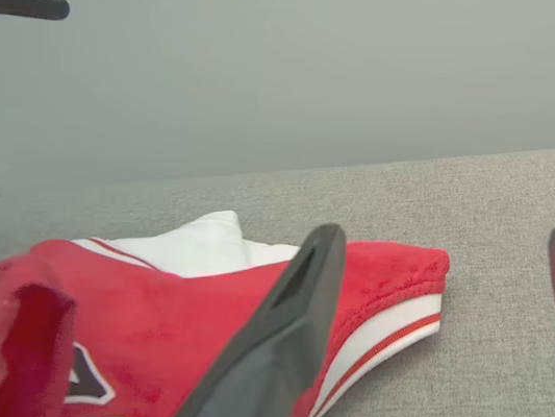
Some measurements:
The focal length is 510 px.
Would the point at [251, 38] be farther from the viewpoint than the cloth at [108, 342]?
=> Yes
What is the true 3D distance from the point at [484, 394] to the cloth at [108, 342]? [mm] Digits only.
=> 140
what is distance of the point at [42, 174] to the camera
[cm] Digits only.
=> 84.1
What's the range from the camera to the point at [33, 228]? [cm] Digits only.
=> 43.3
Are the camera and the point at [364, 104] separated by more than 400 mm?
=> Yes
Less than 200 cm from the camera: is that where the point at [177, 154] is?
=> Yes
